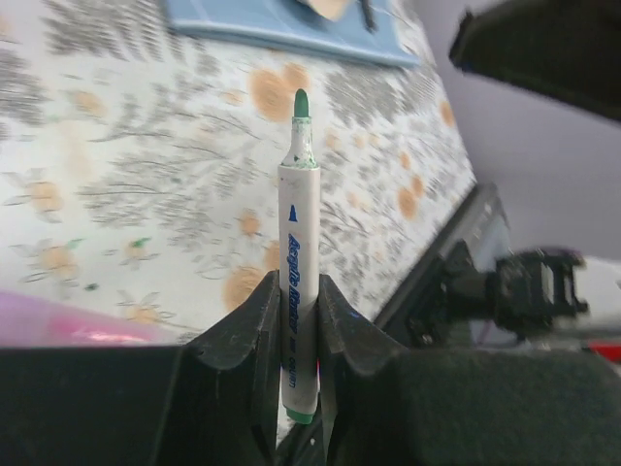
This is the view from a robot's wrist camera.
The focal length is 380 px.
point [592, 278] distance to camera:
14.6 inches
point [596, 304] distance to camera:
14.3 inches
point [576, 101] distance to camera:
4.3 inches
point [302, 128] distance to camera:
4.1 inches
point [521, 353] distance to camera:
1.3 inches
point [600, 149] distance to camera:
21.9 inches
